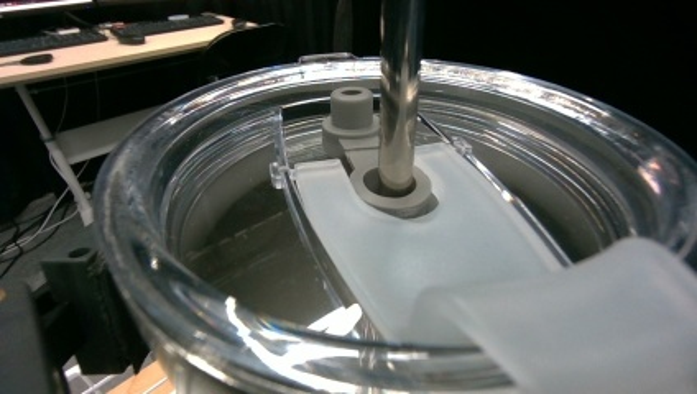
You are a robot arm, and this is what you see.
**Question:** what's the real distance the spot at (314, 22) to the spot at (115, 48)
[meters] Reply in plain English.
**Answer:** The real-world distance between the spot at (314, 22) and the spot at (115, 48) is approximately 1.06 m.

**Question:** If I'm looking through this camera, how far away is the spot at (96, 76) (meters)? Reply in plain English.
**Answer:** Measured from the camera, the spot at (96, 76) is 1.68 m away.

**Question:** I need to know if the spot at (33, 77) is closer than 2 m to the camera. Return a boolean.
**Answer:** true

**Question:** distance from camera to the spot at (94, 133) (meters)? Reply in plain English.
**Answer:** Looking through the camera, the spot at (94, 133) is about 1.60 m away.

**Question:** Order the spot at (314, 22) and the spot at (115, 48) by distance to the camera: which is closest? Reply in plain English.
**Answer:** Of the spot at (314, 22) and the spot at (115, 48), the one in front from the camera's view is the spot at (115, 48).

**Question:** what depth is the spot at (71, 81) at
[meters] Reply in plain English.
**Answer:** The range from the camera to the spot at (71, 81) is 1.62 m.

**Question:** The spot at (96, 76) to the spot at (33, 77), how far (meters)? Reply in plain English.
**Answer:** The spot at (33, 77) lies at a distance from the spot at (96, 76) of about 0.63 m.

